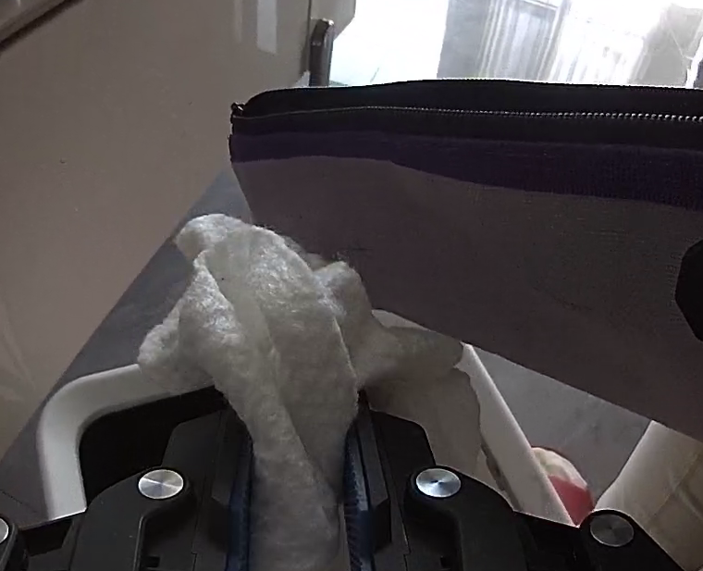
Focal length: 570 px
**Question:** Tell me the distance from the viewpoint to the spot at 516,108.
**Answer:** about 9 centimeters

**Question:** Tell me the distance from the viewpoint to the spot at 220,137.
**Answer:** about 48 centimeters

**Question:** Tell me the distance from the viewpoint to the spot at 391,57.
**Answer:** about 104 centimeters

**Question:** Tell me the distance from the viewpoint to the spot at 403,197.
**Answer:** about 12 centimeters

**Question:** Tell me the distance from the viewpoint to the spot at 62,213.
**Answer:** about 30 centimeters

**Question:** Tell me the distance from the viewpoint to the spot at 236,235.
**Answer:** about 10 centimeters

